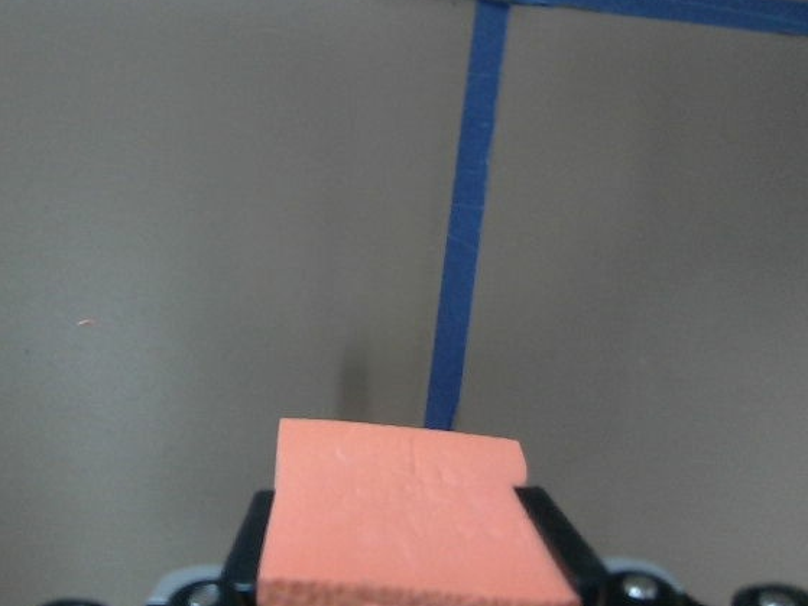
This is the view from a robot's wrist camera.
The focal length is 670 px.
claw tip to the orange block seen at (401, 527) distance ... 20mm
